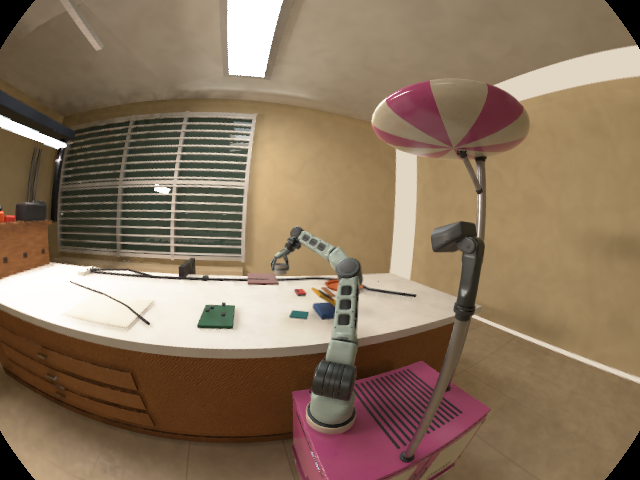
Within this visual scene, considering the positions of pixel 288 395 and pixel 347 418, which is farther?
pixel 288 395

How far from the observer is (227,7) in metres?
1.178

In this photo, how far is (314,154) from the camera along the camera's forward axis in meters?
3.782

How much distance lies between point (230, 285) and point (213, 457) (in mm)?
1275

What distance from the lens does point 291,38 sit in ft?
5.987

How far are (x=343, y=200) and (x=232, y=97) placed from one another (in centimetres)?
276.7

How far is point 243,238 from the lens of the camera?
341.9cm

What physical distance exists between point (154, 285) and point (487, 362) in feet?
10.650

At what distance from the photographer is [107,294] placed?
0.999m

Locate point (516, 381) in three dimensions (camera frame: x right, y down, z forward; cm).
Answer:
(189.4, 136.4, 125.4)

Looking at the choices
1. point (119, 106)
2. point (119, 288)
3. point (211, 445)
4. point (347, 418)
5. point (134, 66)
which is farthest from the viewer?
point (119, 106)

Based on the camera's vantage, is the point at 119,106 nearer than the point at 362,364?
No

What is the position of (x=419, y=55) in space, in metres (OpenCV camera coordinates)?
(1.197, -2.220, 1.869)

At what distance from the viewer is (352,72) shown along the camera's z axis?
2.479 metres

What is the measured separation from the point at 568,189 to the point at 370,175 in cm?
348.2

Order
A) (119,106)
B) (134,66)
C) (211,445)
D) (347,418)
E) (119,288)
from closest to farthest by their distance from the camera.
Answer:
(347,418) → (211,445) → (119,288) → (134,66) → (119,106)

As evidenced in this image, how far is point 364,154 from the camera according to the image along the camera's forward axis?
4087 millimetres

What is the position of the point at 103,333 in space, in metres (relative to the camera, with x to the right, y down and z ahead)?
(-0.981, 0.423, 0.613)

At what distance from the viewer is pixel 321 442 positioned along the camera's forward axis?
544mm

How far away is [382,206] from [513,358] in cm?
349.3

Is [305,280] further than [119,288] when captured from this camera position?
Yes

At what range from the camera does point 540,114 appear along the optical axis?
1717 mm

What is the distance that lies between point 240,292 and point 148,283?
0.790m
